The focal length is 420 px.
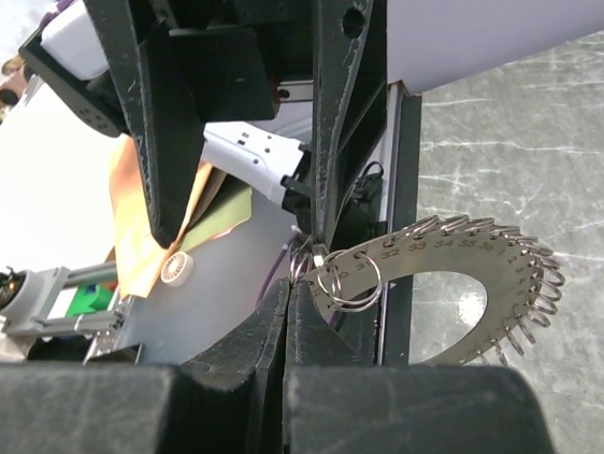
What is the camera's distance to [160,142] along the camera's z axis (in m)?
0.169

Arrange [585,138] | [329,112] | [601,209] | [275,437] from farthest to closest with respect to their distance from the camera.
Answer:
[585,138], [601,209], [329,112], [275,437]

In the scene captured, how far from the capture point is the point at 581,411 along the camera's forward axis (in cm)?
33.5

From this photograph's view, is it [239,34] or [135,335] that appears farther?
[135,335]

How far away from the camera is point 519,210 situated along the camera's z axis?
1.522ft

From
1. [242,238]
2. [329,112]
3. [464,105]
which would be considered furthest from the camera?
[242,238]

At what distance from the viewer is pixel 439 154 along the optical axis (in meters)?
0.575

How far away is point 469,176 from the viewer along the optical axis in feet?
1.732

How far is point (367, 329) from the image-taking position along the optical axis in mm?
485

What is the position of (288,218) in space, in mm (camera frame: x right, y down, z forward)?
(-21, -12, 667)

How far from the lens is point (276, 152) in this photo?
0.471m

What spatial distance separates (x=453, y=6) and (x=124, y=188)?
0.707m

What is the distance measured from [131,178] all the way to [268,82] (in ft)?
2.637

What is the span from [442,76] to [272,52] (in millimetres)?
567

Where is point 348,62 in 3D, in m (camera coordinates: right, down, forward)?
(0.016, -0.056, 0.145)

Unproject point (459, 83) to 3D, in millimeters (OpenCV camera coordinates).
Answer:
(236, -215, 632)

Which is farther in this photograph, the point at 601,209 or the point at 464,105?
the point at 464,105

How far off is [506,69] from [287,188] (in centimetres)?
38.0

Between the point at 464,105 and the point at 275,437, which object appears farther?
the point at 464,105

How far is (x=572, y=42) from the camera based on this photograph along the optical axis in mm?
556

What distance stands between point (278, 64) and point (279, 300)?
0.404 feet

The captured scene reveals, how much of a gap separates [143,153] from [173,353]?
547 mm

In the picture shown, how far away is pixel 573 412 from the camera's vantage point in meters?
0.338
